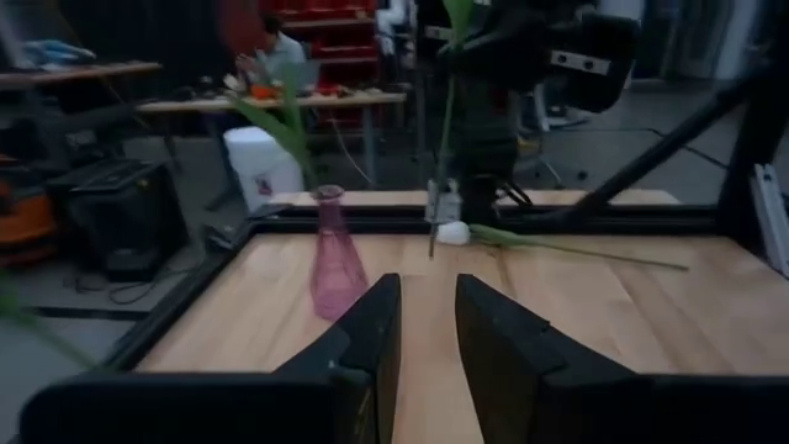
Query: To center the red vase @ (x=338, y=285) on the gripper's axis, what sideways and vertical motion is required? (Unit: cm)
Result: Left 7.6 centimetres and down 15.9 centimetres.
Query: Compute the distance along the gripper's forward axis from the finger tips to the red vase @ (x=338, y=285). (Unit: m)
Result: 0.298 metres.
